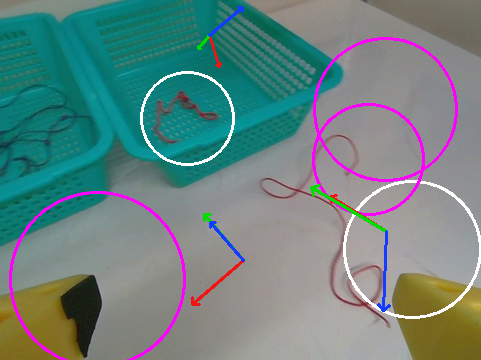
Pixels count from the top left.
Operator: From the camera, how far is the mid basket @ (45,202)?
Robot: Looks like 29.2 cm.
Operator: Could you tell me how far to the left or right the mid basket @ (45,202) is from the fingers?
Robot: That's 19.8 cm left.
